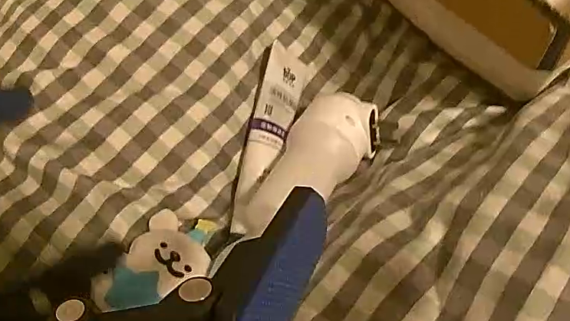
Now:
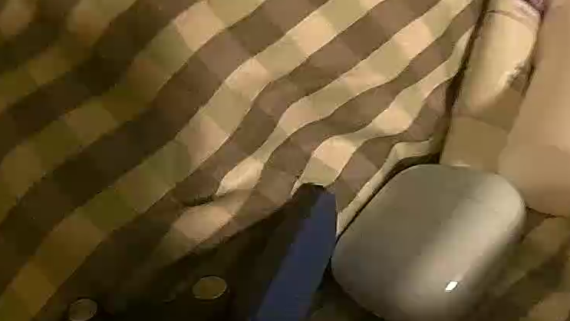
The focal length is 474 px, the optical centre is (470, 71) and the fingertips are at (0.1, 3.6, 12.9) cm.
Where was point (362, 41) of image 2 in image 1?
[171, 164]
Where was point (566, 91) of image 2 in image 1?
[286, 179]
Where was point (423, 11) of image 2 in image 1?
[201, 145]
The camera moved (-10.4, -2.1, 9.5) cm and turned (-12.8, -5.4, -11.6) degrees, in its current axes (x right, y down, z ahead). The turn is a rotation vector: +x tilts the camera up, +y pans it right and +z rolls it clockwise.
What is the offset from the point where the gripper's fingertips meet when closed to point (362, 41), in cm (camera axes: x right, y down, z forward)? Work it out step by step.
Same point in image 1: (171, 164)
Lens distortion: too large to triangulate
Estimated depth ≈ 12.1 cm
Right of the camera = (x − centre x) × depth ÷ focal length = (362 − 470) × 12.1 ÷ 474 = -2.8 cm
Down from the camera = (y − centre y) × depth ÷ focal length = (41 − 71) × 12.1 ÷ 474 = -0.8 cm
From the fingertips = (right, down, depth) − fingertips = (-2.8, -0.8, 12.1) − (0.1, 3.6, 12.9) = (-2.9, -4.4, -0.8) cm
Would the fingertips close on that exact spot? no
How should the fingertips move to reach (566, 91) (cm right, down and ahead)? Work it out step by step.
Same point in image 1: (286, 179)
Lens distortion: too large to triangulate
Estimated depth ≈ 14.1 cm
Right of the camera = (x − centre x) × depth ÷ focal length = (566 − 470) × 14.1 ÷ 474 = 2.9 cm
Down from the camera = (y − centre y) × depth ÷ focal length = (91 − 71) × 14.1 ÷ 474 = 0.6 cm
From the fingertips = (right, down, depth) − fingertips = (2.9, 0.6, 14.1) − (0.1, 3.6, 12.9) = (2.8, -3.0, 1.2) cm
Would the fingertips close on that exact spot? no
